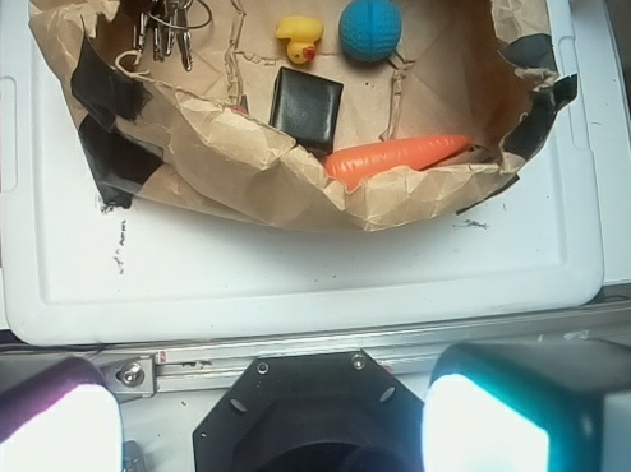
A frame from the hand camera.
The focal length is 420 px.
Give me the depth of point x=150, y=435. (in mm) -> 272 mm from the camera.
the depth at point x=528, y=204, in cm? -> The camera is 30.7 cm from point x=528, y=204.
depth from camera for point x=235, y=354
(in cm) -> Estimated at 28.1 cm.
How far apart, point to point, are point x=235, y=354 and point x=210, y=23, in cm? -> The distance is about 23.4 cm.
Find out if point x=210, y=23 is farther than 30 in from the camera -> No
